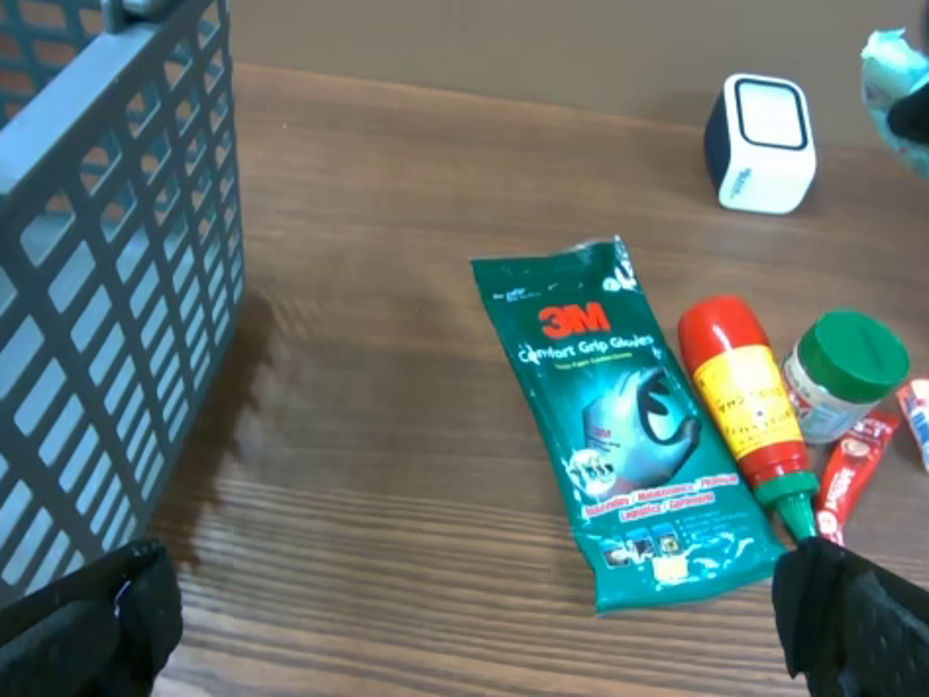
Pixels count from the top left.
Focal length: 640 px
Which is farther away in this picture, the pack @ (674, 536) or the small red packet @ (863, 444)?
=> the small red packet
